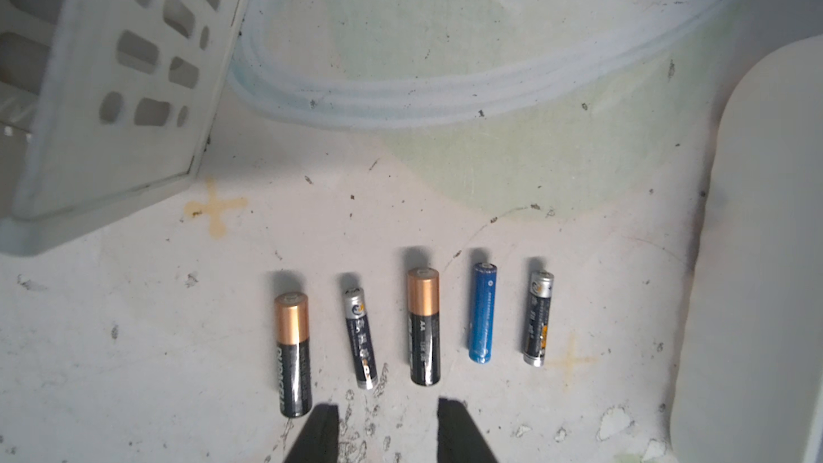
The blue battery seen at (484,270) lies roughly 86 millimeters from the fingertips.
The copper-topped battery seen at (423,279) lies roughly 69 millimeters from the fingertips.
